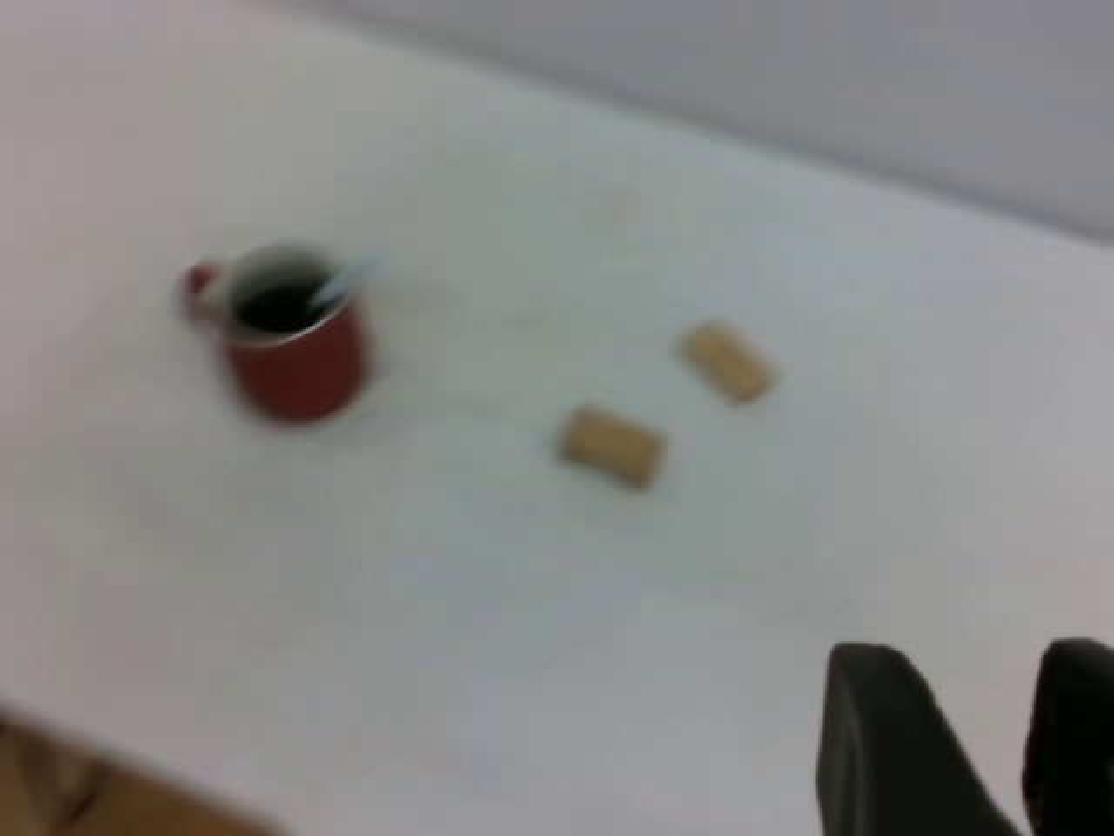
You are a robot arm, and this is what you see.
Looking through the camera, how would the wooden block near (620, 448) have to move, left/right, up/down and forward/back, to end up at the red cup near (300, 375)? In cm, please.
Answer: left by 19.5 cm, up by 4.5 cm, forward by 0.1 cm
For grasp planning: is the width of the wooden block near (620, 448) more than 8 cm? Write 1 for yes and 0 for no.
Answer: 0
